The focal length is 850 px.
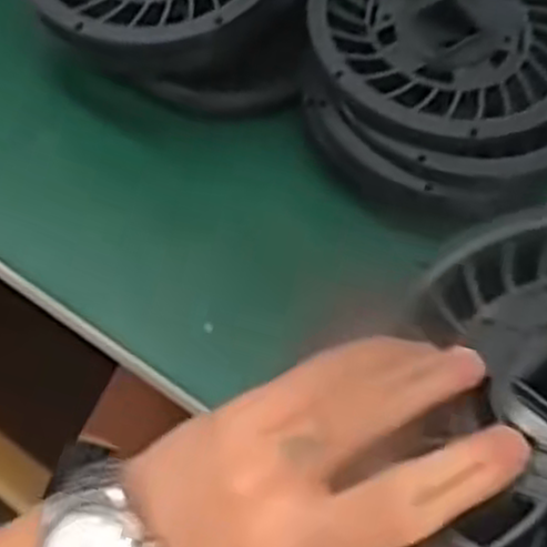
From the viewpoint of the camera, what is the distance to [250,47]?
1.480 ft

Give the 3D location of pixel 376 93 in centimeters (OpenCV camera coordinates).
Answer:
(4.8, -8.4, 39.3)

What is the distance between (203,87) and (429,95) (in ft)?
0.425

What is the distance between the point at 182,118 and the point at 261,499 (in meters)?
0.275

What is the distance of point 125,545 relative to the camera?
0.268m

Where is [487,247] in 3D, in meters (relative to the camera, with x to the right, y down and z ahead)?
(0.072, -0.009, 0.292)

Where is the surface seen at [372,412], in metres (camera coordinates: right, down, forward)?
(0.027, 0.038, 0.240)

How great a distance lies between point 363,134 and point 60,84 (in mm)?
177

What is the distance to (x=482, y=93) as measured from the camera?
0.399 metres

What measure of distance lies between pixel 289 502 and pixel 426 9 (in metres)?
0.279

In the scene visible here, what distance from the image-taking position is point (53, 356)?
103.8 cm

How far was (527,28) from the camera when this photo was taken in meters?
0.419

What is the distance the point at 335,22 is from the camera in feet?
1.342

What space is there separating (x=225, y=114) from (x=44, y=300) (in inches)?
5.63

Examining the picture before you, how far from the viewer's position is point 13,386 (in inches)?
40.72

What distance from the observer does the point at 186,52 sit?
1.487 feet

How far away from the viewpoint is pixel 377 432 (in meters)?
0.237

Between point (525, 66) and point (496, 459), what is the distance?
0.241 metres
